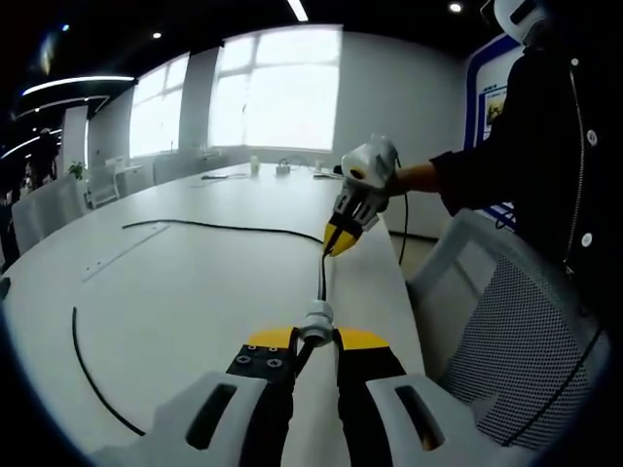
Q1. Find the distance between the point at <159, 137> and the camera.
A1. Close to 258.2 cm.

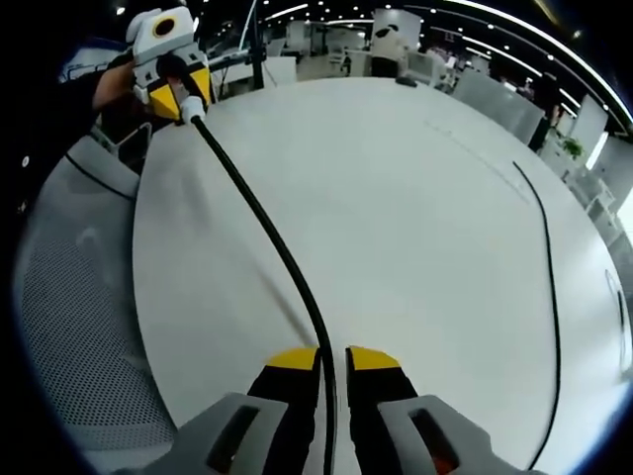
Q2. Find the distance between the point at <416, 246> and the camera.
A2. Close to 18.1 cm.

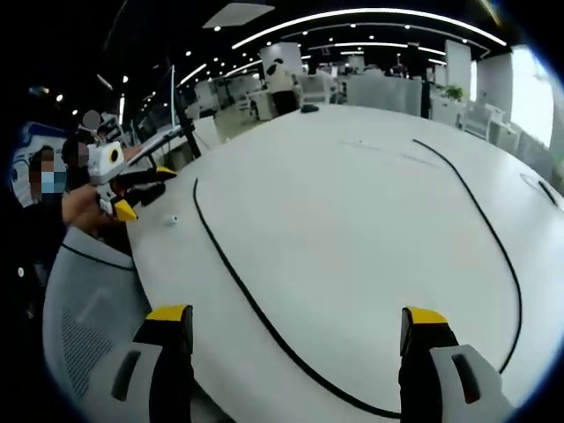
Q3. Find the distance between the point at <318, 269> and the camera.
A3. Close to 21.2 cm.

